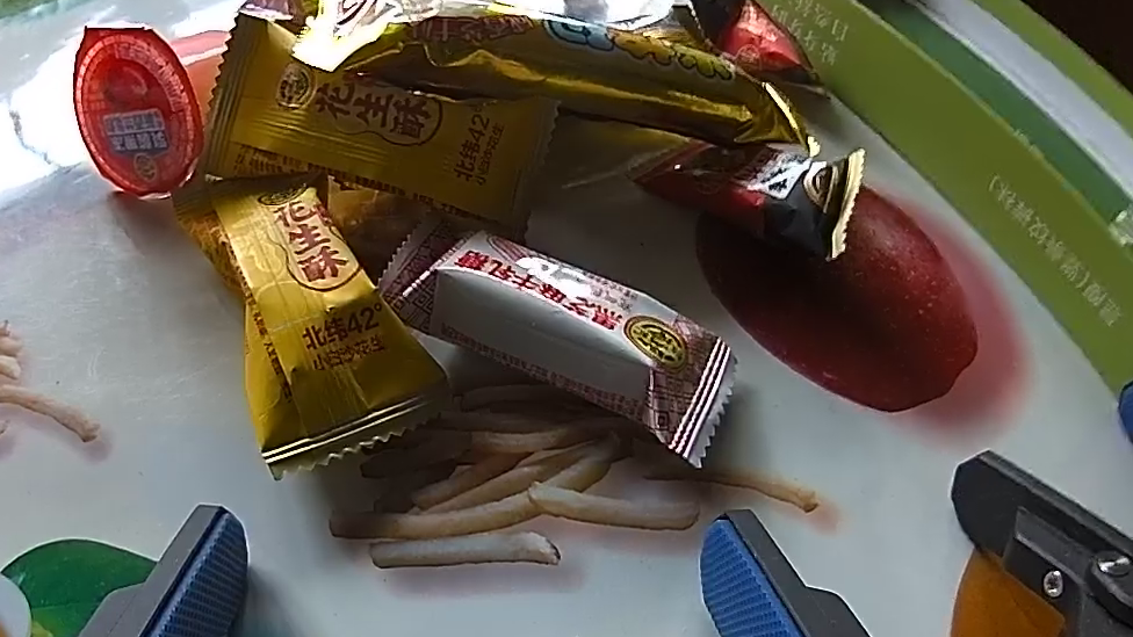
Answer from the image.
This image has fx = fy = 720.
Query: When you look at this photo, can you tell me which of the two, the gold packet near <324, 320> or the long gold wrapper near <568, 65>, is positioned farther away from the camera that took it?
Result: the long gold wrapper
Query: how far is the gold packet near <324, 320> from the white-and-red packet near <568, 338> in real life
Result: 45 mm
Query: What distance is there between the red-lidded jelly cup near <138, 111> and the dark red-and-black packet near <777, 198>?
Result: 154 mm
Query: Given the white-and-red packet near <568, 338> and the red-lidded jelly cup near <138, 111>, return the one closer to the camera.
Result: the white-and-red packet
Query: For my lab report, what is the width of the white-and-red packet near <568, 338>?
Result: 24 mm
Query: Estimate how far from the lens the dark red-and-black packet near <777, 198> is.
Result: 154 mm
